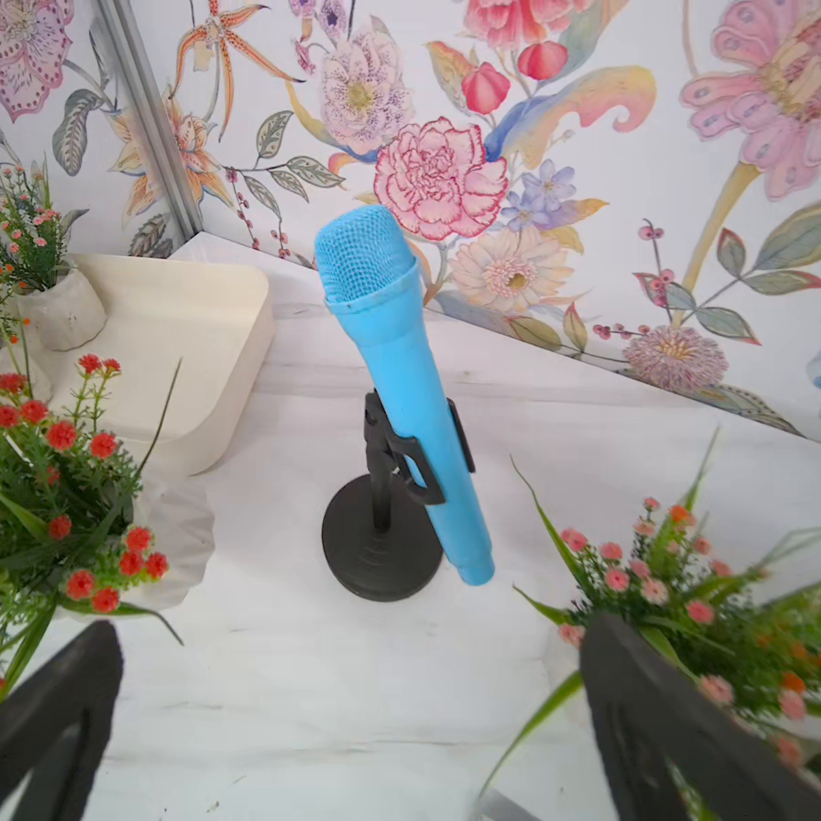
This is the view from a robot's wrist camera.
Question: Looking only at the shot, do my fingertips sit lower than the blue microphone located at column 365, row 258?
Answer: yes

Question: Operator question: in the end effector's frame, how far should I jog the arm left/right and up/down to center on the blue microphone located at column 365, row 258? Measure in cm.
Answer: right by 0.8 / up by 4.7

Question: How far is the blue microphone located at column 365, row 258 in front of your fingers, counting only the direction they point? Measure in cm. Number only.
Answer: 14.7

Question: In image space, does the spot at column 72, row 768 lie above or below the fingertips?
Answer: below

